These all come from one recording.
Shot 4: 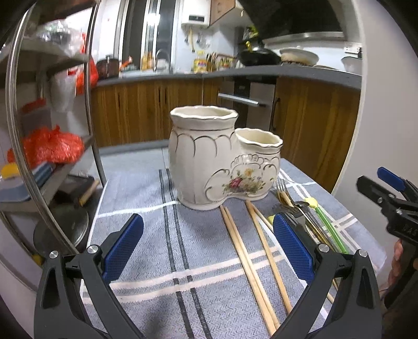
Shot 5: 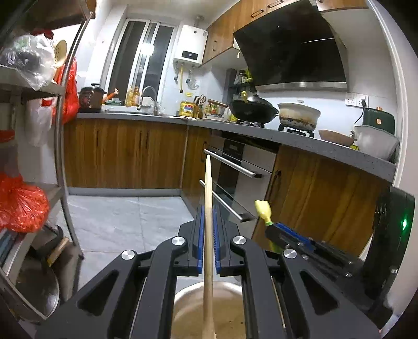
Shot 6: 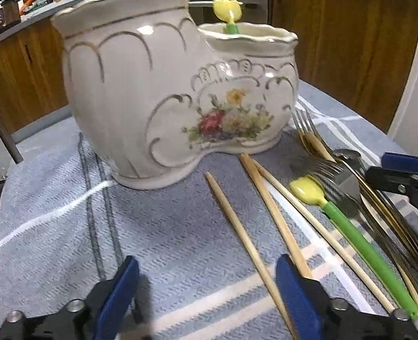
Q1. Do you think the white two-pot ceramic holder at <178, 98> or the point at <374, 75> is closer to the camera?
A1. the white two-pot ceramic holder at <178, 98>

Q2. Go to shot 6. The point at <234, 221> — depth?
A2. 140 millimeters

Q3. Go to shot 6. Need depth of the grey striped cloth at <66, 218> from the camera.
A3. 146 millimeters

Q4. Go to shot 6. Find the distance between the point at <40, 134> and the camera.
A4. 1269 millimeters

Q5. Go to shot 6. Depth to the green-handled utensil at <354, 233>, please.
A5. 126 millimeters

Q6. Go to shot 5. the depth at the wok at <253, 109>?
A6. 966 millimeters

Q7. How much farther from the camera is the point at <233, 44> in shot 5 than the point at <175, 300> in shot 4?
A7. 977 millimeters

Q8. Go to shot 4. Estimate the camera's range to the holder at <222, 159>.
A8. 184 millimeters

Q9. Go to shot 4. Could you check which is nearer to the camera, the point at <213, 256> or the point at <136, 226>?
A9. the point at <136, 226>

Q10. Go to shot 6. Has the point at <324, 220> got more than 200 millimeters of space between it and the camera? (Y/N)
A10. N

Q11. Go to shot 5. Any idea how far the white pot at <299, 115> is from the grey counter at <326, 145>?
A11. 393 millimeters

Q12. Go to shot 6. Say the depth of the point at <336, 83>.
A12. 428 millimeters

